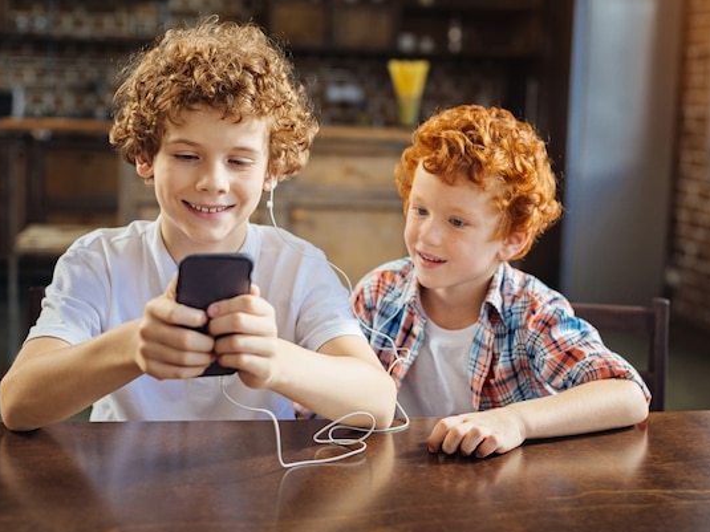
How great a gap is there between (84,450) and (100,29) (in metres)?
6.09

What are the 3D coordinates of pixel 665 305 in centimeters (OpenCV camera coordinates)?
(48, 6, 150)

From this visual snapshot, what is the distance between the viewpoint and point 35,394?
41.9 inches

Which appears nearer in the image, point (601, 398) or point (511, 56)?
point (601, 398)

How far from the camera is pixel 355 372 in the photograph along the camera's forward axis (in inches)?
45.4

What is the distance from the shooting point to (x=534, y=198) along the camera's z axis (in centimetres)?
148

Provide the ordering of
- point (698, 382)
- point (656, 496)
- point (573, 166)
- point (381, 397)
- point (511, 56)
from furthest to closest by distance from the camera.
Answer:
point (511, 56), point (573, 166), point (698, 382), point (381, 397), point (656, 496)

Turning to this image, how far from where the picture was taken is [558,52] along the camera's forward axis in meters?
5.78

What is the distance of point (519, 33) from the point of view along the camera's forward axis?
6.82 m

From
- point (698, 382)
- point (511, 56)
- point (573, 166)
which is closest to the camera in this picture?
point (698, 382)

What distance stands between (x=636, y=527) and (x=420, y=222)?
676mm

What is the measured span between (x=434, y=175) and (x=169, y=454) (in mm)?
623

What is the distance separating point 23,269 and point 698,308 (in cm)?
408

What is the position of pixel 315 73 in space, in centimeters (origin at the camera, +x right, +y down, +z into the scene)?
(-28, -135, 688)

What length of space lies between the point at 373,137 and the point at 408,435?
9.51ft

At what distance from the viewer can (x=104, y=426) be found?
3.61 feet

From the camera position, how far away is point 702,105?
17.0ft

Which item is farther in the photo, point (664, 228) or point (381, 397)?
point (664, 228)

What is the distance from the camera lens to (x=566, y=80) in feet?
18.3

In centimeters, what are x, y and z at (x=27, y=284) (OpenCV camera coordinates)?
(-200, 11, 600)

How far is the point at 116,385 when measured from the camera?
3.47ft

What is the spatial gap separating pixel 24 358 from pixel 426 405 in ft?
1.99
